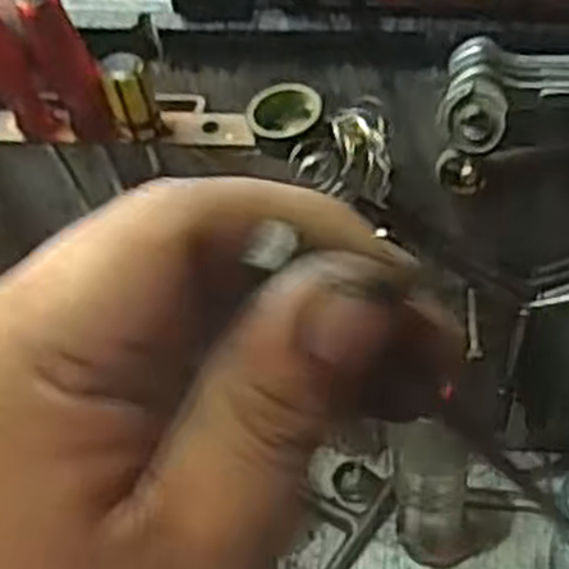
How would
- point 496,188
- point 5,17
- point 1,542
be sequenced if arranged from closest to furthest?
point 1,542 < point 5,17 < point 496,188

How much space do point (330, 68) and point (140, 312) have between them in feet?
1.39

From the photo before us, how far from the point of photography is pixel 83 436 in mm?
166

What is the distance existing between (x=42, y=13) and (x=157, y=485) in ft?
1.32

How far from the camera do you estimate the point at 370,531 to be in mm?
770

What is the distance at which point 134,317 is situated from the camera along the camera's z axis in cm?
17.1

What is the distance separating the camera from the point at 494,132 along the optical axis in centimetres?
50.8

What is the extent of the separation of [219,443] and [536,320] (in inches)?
21.85

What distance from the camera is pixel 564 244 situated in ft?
2.08

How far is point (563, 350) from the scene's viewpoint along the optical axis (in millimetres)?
698

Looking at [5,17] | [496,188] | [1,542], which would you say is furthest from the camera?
[496,188]

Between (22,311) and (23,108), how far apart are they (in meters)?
0.43

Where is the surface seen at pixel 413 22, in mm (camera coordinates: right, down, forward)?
(71, -140, 547)

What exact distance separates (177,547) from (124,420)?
0.93 inches

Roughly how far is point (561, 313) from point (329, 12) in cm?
27.5

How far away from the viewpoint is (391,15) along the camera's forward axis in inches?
21.53

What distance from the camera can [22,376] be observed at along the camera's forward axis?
0.17m

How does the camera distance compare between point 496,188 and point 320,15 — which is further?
point 496,188

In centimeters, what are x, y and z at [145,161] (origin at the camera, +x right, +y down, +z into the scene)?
(-7.8, -6.9, 59.5)

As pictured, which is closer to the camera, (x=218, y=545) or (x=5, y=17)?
(x=218, y=545)

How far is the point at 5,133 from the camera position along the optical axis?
1.984 feet

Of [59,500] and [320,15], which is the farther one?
[320,15]

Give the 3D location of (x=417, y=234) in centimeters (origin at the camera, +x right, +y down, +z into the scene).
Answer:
(8.3, -3.1, 61.4)
